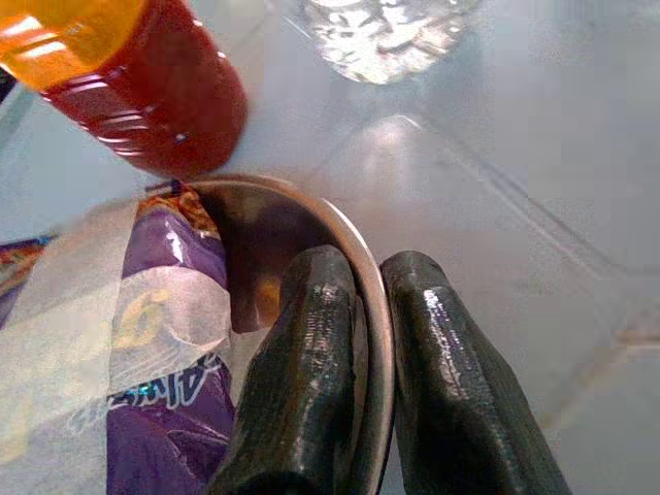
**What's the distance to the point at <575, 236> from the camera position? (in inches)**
About 4.3 in.

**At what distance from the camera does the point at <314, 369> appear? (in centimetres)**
Approximately 6.2 cm.

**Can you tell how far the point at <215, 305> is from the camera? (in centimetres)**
Close to 11.6 cm.

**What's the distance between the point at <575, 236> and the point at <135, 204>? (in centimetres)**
Best guess: 13.0 cm.

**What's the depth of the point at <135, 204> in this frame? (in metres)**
About 0.134 m from the camera.

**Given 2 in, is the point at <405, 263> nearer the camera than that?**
No

